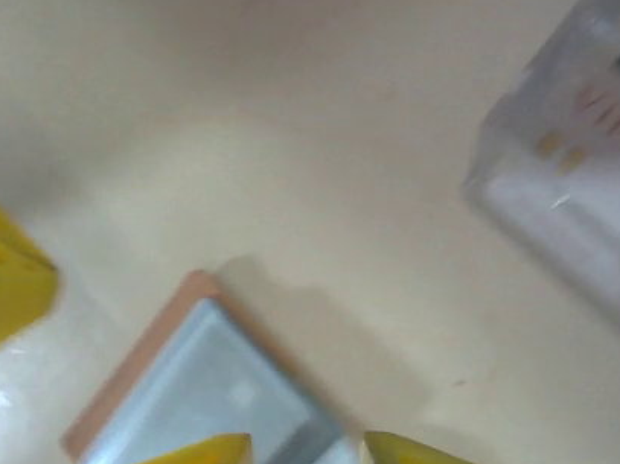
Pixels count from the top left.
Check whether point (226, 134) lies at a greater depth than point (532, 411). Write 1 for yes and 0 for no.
1
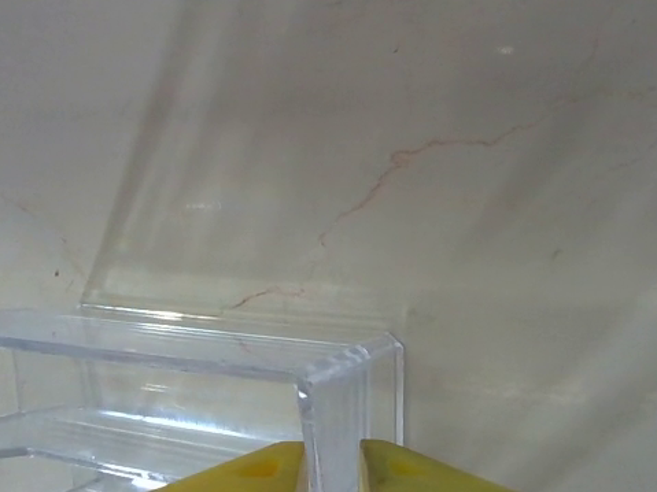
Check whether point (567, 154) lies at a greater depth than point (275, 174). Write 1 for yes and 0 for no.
0
